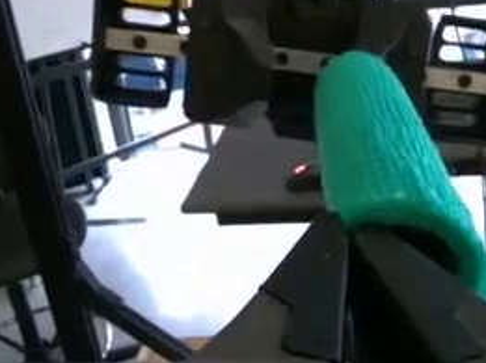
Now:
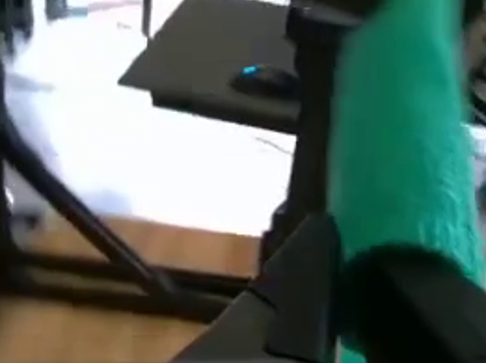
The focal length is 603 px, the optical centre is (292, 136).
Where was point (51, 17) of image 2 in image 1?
[123, 158]
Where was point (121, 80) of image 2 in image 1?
[184, 208]
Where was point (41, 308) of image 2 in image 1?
out of view
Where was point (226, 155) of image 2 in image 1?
hidden
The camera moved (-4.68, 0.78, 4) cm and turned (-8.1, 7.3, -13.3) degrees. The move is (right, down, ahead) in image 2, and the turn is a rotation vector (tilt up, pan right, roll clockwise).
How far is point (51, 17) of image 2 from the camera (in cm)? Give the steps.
In image 1: (123, 158)
Lens distortion: small
Corrected for the turn = (123, 158) rotated by (8.1, -7.3, 13.3) degrees = (45, 21)
Parallax in x = 45 − 51 = -6 px, too small to triangulate
Estimated depth ≈ 330.9 cm
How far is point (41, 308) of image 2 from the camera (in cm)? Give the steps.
In image 1: out of view, so can't triangulate
Estimated depth ≈ 74.5 cm
